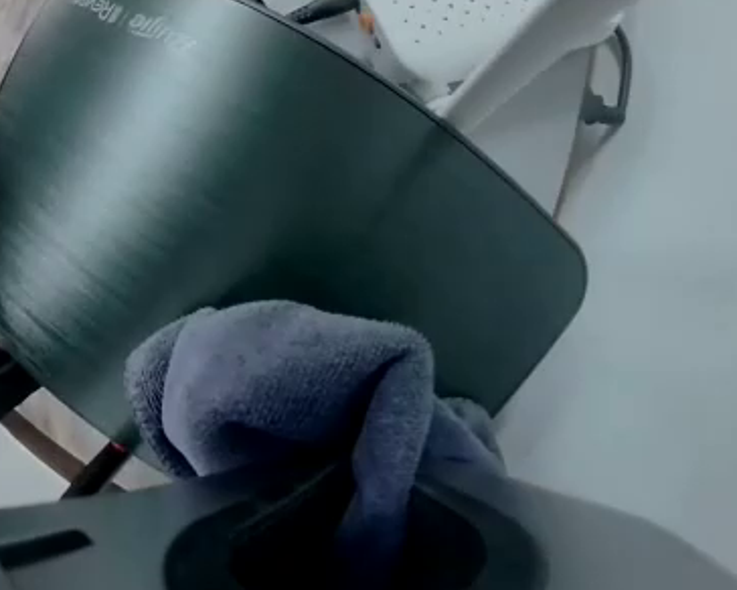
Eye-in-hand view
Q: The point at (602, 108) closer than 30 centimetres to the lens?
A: Yes.
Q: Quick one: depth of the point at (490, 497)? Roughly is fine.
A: 7 centimetres.
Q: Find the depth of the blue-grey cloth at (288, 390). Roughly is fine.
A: 8 centimetres.
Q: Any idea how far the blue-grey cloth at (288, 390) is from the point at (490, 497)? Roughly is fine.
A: 6 centimetres.
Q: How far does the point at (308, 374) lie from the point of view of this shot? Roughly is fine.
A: 8 centimetres.
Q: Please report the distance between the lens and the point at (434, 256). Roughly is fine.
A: 9 centimetres.
